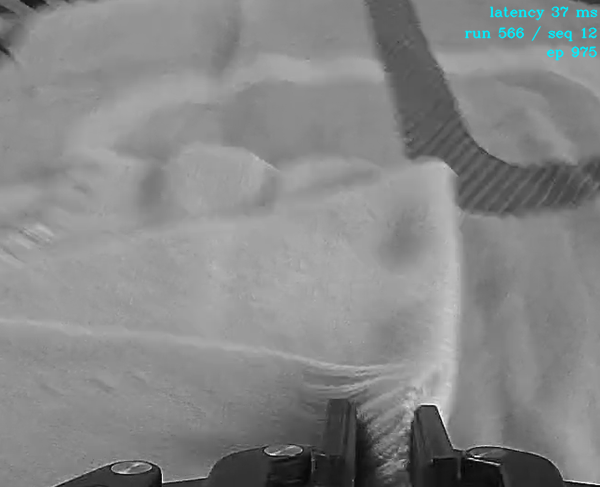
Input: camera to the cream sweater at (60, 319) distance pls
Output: around 19.9 centimeters
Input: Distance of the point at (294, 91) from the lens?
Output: around 29.7 centimeters
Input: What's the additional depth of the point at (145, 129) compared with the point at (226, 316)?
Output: around 9.5 centimeters
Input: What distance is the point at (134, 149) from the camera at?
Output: around 27.8 centimeters
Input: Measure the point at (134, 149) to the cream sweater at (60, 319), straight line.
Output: around 10.0 centimeters
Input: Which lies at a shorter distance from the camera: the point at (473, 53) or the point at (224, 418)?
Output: the point at (224, 418)
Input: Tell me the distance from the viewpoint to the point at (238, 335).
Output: around 18.7 centimeters
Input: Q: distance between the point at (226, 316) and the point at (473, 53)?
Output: around 19.0 centimeters
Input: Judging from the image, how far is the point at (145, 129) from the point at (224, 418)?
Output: around 15.9 centimeters
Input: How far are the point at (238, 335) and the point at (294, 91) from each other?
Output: around 14.3 centimeters
